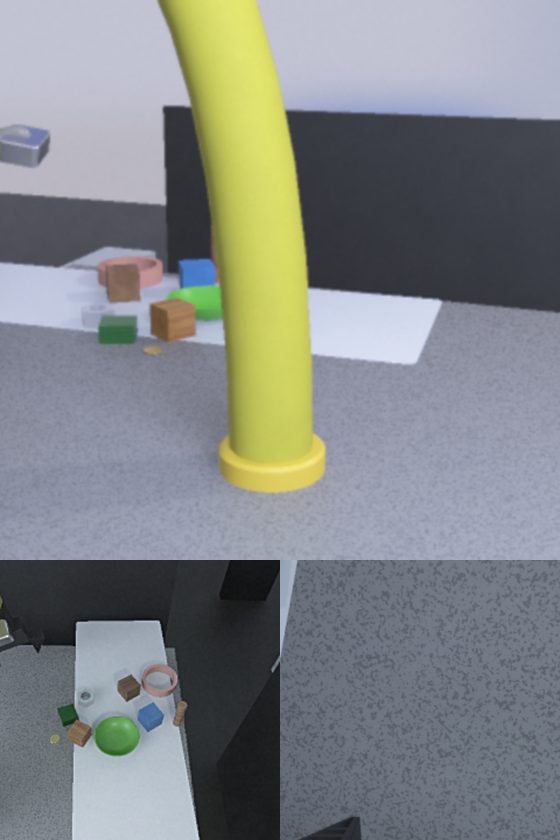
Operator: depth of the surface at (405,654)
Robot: approximately 0.236 m
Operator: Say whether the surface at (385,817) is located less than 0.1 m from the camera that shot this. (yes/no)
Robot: no
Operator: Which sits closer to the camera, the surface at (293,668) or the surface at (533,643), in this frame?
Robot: the surface at (533,643)
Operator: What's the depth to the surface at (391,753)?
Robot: approximately 0.251 m
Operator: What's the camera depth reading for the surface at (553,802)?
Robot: approximately 0.235 m
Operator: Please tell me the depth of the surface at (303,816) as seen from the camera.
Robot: approximately 0.275 m
